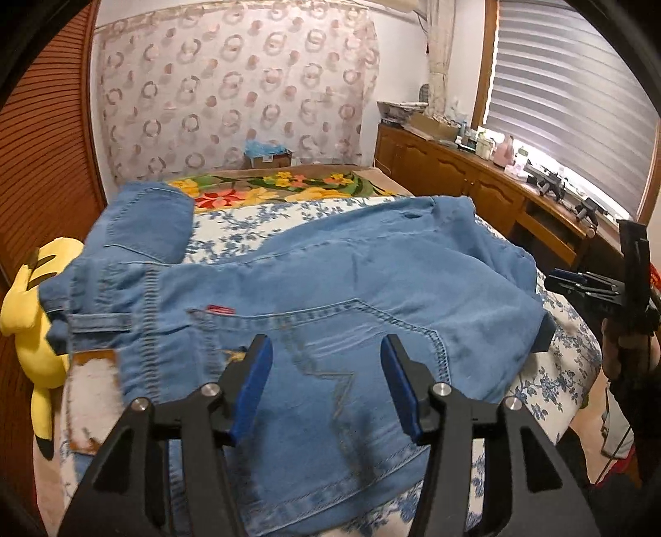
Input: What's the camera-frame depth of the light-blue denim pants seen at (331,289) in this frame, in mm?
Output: 227 millimetres
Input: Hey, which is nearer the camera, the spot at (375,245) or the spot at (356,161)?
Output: The spot at (375,245)
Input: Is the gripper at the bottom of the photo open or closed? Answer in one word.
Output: Open
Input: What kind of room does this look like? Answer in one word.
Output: Bedroom
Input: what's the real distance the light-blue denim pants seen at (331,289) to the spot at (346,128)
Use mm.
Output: 2156 millimetres
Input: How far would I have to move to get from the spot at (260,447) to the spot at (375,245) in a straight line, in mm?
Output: 238 millimetres
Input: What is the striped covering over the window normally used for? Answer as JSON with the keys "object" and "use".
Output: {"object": "window blind", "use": "blocking light and giving privacy"}
